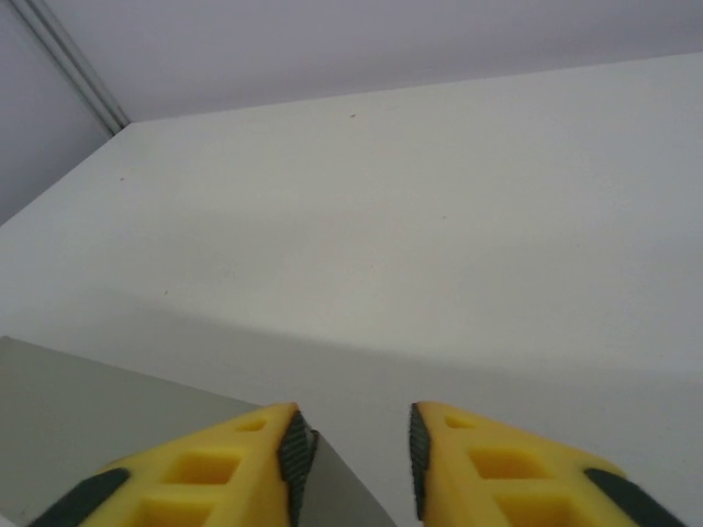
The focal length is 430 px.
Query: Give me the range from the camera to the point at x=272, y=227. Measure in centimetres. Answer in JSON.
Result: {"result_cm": 31.3}
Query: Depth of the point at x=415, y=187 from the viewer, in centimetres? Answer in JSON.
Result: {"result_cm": 29.5}
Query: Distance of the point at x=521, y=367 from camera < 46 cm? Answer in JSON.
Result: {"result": true}
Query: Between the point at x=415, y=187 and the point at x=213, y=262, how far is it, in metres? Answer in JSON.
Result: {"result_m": 0.152}
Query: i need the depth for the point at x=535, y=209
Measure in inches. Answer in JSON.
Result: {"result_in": 9.7}
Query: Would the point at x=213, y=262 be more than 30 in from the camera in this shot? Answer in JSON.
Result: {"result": false}
